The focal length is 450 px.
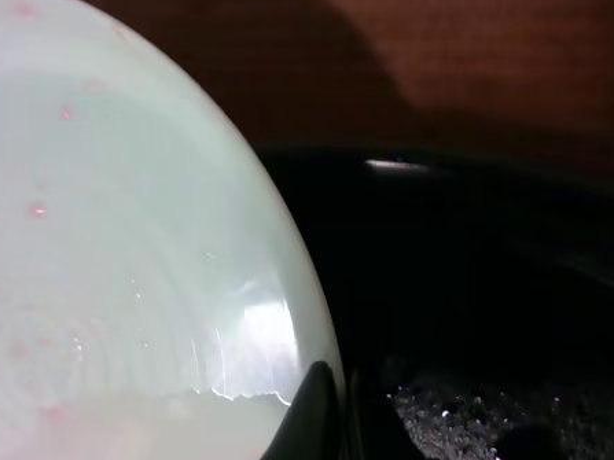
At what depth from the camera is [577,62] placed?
10.6 cm

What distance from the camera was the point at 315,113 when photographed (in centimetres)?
12.9

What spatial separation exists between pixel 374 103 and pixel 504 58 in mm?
35

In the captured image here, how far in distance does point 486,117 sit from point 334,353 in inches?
2.80

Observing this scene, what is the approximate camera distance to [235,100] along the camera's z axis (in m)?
0.138

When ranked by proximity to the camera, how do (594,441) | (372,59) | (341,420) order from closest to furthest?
(341,420)
(594,441)
(372,59)

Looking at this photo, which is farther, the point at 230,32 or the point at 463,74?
the point at 230,32

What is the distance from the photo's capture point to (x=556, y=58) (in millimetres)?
108

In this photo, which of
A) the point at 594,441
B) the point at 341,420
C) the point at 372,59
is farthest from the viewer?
the point at 372,59

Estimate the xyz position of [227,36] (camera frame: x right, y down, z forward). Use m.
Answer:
(-0.025, -0.060, 0.140)

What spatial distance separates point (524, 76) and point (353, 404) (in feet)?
0.298

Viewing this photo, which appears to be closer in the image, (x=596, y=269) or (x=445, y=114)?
(x=596, y=269)

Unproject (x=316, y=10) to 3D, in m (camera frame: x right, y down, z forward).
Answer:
(0.003, -0.064, 0.130)

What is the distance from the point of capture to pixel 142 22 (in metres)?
0.151

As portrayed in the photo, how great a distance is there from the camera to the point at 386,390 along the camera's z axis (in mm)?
115

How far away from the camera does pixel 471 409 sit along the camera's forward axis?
0.353ft

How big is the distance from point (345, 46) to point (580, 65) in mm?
61

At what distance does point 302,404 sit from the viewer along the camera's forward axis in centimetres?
7.3

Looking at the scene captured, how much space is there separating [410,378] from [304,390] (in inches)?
1.79

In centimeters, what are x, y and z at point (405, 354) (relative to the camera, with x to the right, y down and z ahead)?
(2.5, 3.2, 11.3)

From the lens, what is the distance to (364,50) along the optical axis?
12.5cm

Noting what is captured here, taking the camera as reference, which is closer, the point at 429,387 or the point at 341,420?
the point at 341,420

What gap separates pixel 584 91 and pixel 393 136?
4.8 cm
